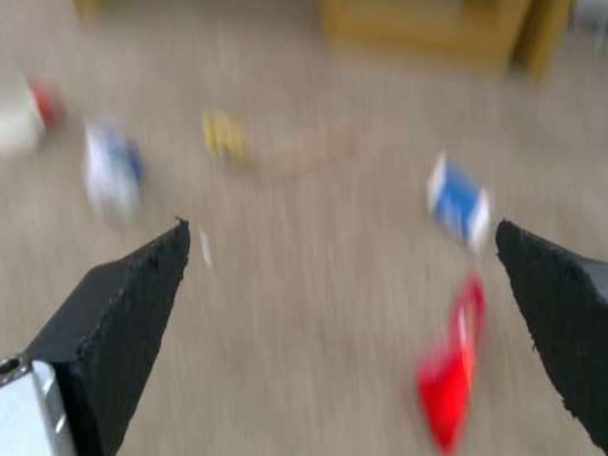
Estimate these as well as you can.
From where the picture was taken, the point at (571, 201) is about 76.4 cm away.
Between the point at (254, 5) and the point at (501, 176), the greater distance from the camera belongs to the point at (254, 5).
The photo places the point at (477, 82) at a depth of 108.0 cm.
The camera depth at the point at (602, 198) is 79.0 cm.
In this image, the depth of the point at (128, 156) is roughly 59.7 cm.
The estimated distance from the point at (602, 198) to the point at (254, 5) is 102.3 cm.
